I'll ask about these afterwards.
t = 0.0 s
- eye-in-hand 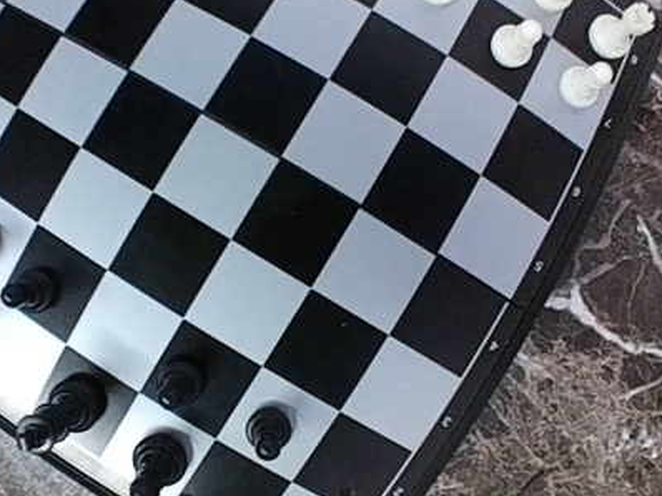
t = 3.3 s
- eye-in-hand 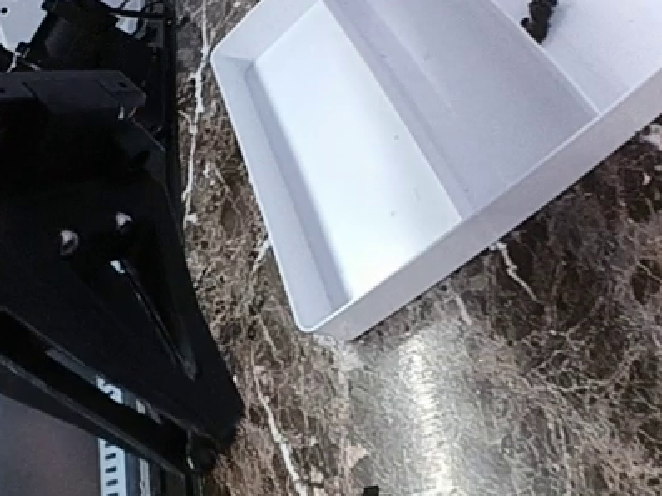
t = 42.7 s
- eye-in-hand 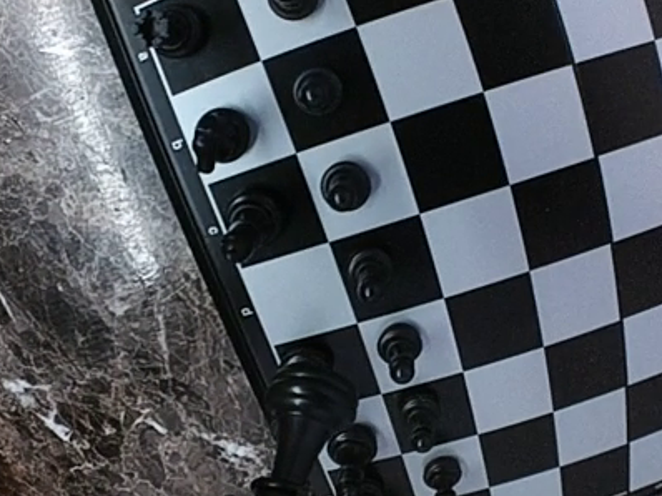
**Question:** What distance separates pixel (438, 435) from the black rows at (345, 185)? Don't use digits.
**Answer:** four inches

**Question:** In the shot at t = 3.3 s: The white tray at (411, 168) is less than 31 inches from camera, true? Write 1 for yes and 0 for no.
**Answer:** 1

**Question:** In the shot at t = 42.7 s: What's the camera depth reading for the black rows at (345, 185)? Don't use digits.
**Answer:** seven inches

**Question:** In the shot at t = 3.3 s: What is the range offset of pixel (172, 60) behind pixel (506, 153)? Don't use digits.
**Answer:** ten inches

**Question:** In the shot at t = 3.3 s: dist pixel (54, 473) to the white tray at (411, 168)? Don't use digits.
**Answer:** seventeen inches

